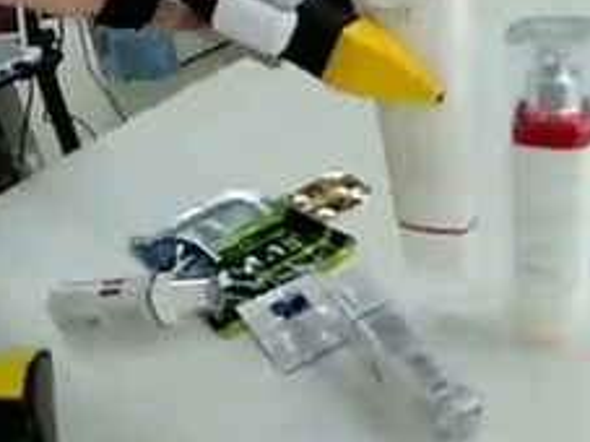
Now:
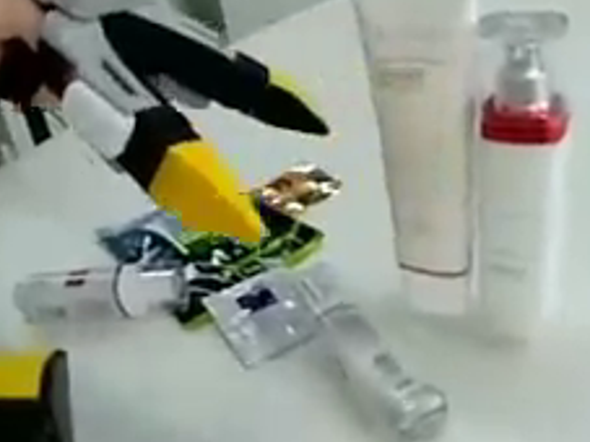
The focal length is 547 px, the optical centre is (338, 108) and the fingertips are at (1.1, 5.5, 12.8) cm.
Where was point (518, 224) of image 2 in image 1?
[550, 228]
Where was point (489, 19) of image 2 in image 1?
[521, 25]
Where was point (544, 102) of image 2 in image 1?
[575, 107]
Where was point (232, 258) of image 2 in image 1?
[265, 265]
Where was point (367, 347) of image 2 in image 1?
[402, 350]
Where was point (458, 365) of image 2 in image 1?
[491, 365]
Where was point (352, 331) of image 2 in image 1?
[386, 334]
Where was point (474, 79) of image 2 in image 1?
[505, 84]
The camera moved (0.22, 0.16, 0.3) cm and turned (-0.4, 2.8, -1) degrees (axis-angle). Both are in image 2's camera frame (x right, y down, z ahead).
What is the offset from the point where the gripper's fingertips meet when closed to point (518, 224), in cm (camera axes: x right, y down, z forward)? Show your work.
In image 1: (550, 228)
Lens distortion: too large to triangulate
Depth by eye ≈ 23.1 cm
Right of the camera ≈ 8.1 cm
Down from the camera ≈ 5.2 cm
Offset = (right, down, depth) − fingertips = (8.1, 5.2, 23.1) − (1.1, 5.5, 12.8) = (7.0, -0.3, 10.3) cm
Would closing now pinch that exact spot? no
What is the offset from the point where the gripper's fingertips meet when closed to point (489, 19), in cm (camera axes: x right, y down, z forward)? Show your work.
In image 1: (521, 25)
Lens distortion: small
Without the rotation = (521, 25) rotated by (0.4, -2.8, 1) degrees = (493, 25)
Disparity in y = 25 − 19 = 6 px, too small to triangulate
Depth by eye ≈ 22.5 cm
Right of the camera ≈ 6.5 cm
Down from the camera ≈ -3.8 cm
Offset = (right, down, depth) − fingertips = (6.5, -3.8, 22.5) − (1.1, 5.5, 12.8) = (5.4, -9.3, 9.7) cm
Would closing now pinch that exact spot? no
